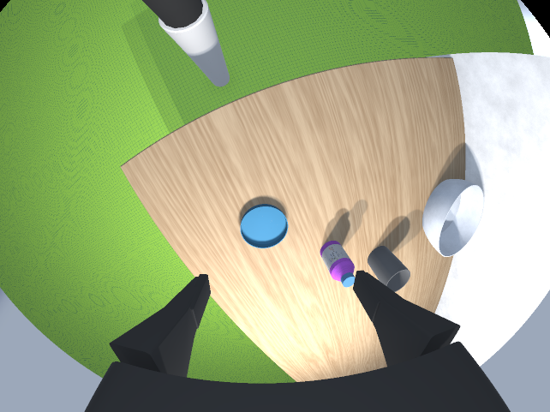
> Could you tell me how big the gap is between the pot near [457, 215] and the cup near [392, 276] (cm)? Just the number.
11
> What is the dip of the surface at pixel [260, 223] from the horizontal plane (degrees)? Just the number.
0
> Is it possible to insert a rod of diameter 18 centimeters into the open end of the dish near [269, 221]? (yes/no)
no
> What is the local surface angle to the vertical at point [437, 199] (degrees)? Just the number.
13
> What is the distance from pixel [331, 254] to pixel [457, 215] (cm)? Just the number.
50
